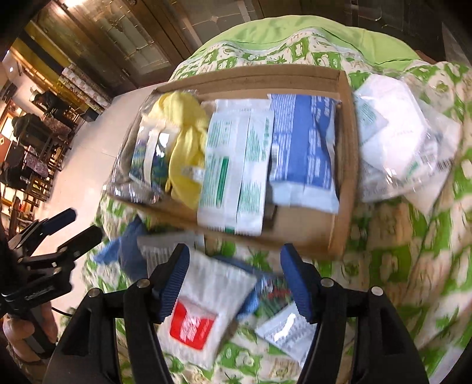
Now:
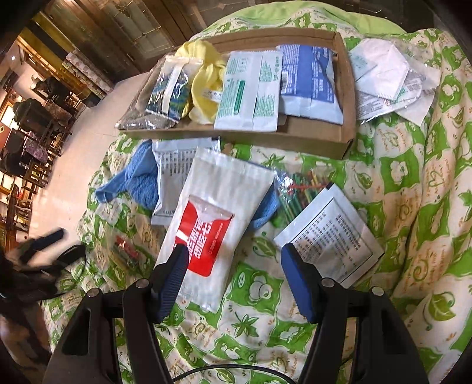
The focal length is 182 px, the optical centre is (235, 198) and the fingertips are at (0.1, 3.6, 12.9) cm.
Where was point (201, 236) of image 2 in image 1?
[192, 327]
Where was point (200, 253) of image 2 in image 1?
[192, 338]
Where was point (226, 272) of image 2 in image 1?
[215, 349]
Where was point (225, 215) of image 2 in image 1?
[211, 314]
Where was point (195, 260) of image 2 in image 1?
[189, 341]
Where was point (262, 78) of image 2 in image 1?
[248, 155]
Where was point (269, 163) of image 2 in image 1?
[253, 260]
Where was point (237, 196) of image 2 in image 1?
[221, 300]
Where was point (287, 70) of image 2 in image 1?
[278, 144]
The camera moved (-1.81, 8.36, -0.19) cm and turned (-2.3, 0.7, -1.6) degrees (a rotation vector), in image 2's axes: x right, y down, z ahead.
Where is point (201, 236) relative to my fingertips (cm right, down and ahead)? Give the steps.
Same point in image 1: (192, 327)
Lens distortion: too large to triangulate
Estimated depth ≈ 14.4 cm
Right of the camera = (x - centre x) * depth / focal length = (201 - 235) * 14.4 / 182 = -2.7 cm
Down from the camera = (y - centre y) * depth / focal length = (236 - 198) * 14.4 / 182 = 3.0 cm
From the fingertips = (right, down, depth) - fingertips = (-2.7, 3.0, 14.4) - (0.1, 3.6, 12.9) = (-2.8, -0.6, 1.5) cm
Between the fingers? no
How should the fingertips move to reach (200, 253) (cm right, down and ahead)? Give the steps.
Same point in image 1: (192, 338)
Lens distortion: too large to triangulate
Estimated depth ≈ 14.3 cm
Right of the camera ≈ -2.9 cm
Down from the camera ≈ 4.6 cm
From the fingertips = (right, down, depth) - fingertips = (-2.9, 4.6, 14.3) - (0.1, 3.6, 12.9) = (-3.0, 1.0, 1.4) cm
Between the fingers? maybe
